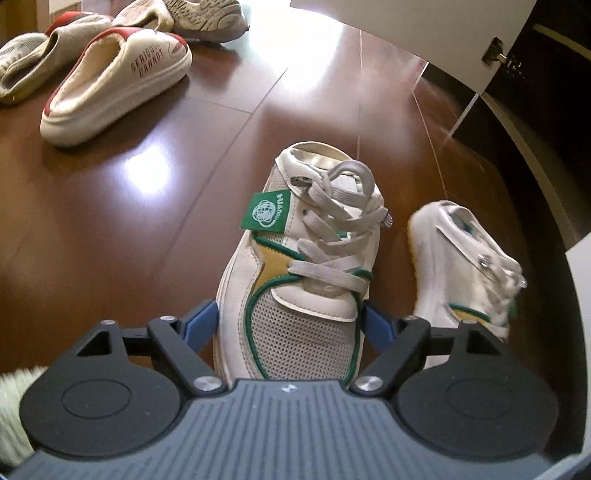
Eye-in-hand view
The distance between the lens and the surface at (245, 183) is 25.3 cm.
From the lens, the surface at (487, 76) is about 34.5 cm away.
The estimated distance from the white door at (406, 33) to the surface at (121, 433) is 54.1 cm.
Out of the surface at (266, 124) and the surface at (153, 288), the one further from the camera is the surface at (266, 124).
The picture puts the white door at (406, 33) at a depth of 33.3 cm.
